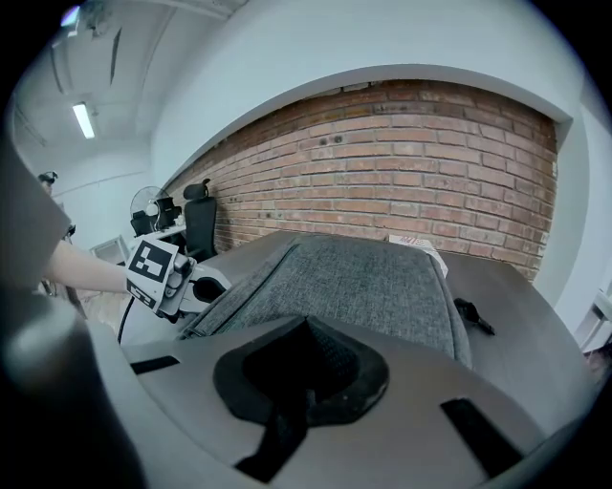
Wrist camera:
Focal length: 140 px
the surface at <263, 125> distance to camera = 67.8 cm
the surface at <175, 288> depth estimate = 16.6 cm
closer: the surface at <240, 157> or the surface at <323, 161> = the surface at <323, 161>
